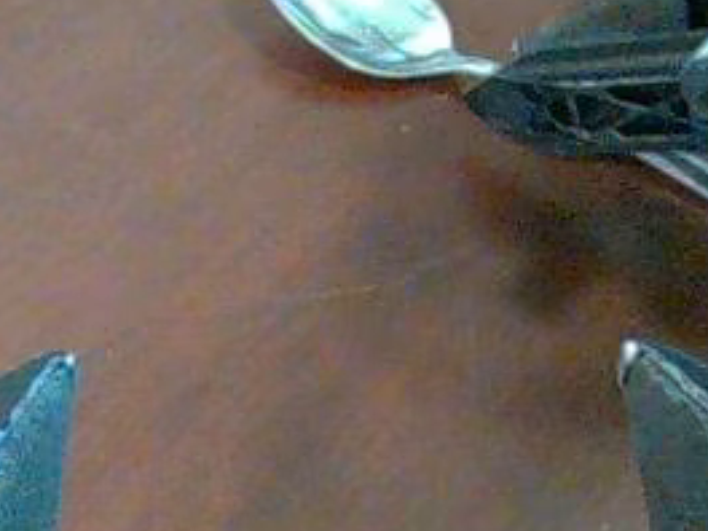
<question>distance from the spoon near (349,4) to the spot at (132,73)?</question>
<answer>2.6 in.</answer>
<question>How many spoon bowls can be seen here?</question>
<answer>There is one spoon bowl in view.</answer>
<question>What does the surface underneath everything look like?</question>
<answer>It is a plain reddish-brown surface with a few faint marks.</answer>
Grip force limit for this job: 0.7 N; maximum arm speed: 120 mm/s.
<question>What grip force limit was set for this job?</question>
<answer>0.7 N</answer>
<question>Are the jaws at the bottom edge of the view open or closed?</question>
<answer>They are open, with a wide gap between them.</answer>
